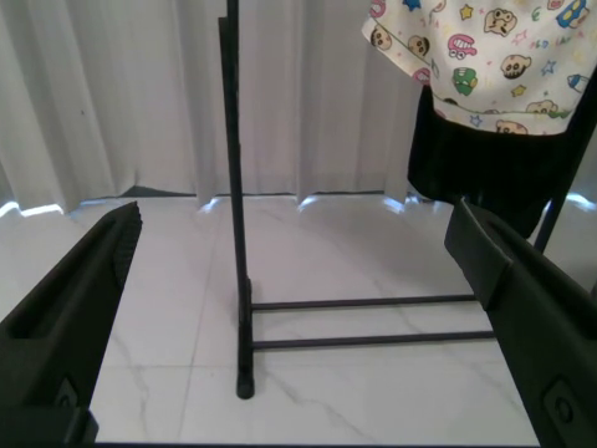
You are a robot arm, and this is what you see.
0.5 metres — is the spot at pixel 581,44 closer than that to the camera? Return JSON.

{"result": false}

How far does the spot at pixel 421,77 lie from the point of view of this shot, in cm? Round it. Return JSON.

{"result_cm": 86}

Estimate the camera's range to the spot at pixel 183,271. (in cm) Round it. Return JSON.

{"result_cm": 128}

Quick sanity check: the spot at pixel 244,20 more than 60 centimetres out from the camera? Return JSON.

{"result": true}

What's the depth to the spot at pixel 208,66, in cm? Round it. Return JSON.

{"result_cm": 145}

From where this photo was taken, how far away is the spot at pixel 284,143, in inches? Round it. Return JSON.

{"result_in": 65}

